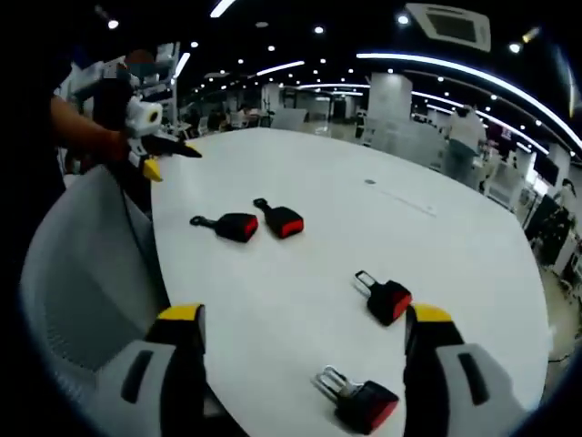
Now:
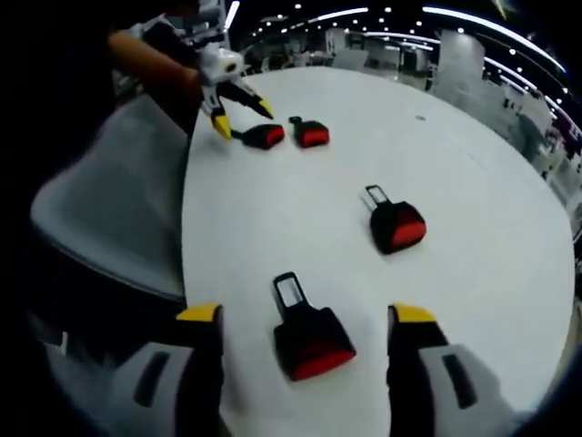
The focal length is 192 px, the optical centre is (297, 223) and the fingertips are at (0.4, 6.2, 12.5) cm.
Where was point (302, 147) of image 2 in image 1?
[279, 237]
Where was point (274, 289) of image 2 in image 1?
[318, 384]
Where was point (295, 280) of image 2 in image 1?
[333, 371]
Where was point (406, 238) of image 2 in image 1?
[401, 310]
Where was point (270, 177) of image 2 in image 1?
[260, 276]
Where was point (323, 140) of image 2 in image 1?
[299, 229]
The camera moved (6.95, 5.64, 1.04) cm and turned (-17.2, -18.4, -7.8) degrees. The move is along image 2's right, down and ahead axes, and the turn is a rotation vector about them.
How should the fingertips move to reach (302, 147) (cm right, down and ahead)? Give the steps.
In image 1: (279, 237)
Lens distortion: small
With the camera's turn undone = (279, 237) rotated by (17.2, 18.4, 7.8) degrees = (344, 180)
Shift in x = 344 - 302 = 42 px
Pixels from centre = 344 - 297 = 47 px
Depth = (focal length * move right - pixels from centre * move ahead) / shift = (192 * 6.95 - 47 * 1.04) / 42 = (1334.4 - 48.88) / 42 = 1285.52 / 42 = 30.6 cm
Right of the camera ~ 0.8 cm
Down from the camera ~ -12.6 cm
From the fingertips = (right, down, depth) - fingertips = (0.8, -12.6, 30.6) - (0.4, 6.2, 12.5) = (0.4, -18.8, 18.1) cm
If I closed now, would that point be between the fingertips? no
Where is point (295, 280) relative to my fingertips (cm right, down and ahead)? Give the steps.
In image 1: (333, 371)
Lens distortion: noticeable, but triangulation still works here
With the camera's turn undone = (333, 371) rotated by (17.2, 18.4, 7.8) degrees = (375, 310)
Shift in x = 375 - 295 = 80 px
Pixels from centre = 375 - 297 = 78 px
Depth = (focal length * move right - pixels from centre * move ahead) / shift = (192 * 6.95 - 78 * 1.04) / 80 = (1334.4 - 81.12) / 80 = 1253.28 / 80 = 15.7 cm
Right of the camera ~ -0.2 cm
Down from the camera ~ 4.8 cm
From the fingertips = (right, down, depth) - fingertips = (-0.2, 4.8, 15.7) - (0.4, 6.2, 12.5) = (-0.6, -1.4, 3.2) cm
If I closed now, would that point be between the fingertips? no
